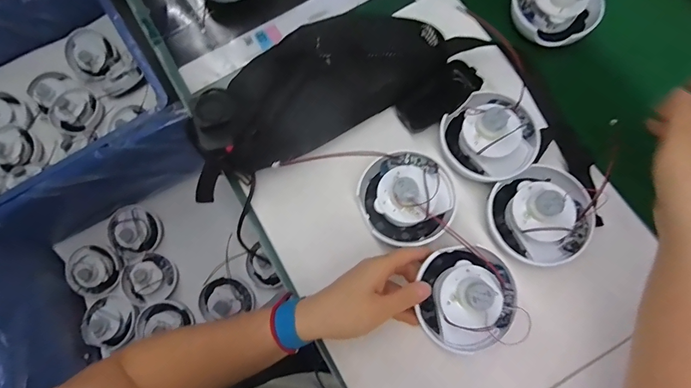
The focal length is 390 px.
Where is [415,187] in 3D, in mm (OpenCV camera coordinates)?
(72, -6, 402)

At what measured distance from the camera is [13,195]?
701mm

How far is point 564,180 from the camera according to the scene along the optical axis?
0.42 m

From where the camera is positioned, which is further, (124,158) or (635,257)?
(124,158)

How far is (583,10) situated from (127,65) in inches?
35.90

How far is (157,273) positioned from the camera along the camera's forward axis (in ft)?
2.68

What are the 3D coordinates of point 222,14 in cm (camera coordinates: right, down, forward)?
(-18.4, -26.7, 58.7)

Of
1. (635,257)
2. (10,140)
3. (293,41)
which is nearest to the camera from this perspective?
(635,257)

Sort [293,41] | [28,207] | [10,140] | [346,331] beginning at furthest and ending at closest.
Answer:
[10,140] > [28,207] > [293,41] > [346,331]

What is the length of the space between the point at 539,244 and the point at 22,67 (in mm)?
1167

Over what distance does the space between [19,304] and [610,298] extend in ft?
2.98

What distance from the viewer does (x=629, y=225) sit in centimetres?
43.6

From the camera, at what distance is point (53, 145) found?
0.87 metres

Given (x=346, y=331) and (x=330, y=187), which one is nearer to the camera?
(x=346, y=331)

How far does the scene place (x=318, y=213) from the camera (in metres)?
0.47

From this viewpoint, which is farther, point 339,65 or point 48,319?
point 48,319

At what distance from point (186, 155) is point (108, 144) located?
0.13 m

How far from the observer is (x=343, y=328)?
1.231 feet

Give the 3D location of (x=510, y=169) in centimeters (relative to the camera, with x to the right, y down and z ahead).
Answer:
(18.8, -2.8, 44.5)

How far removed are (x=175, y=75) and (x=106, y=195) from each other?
378 millimetres

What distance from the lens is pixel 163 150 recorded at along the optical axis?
747 mm

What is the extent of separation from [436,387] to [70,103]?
2.969ft

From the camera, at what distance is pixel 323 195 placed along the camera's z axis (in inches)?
18.80
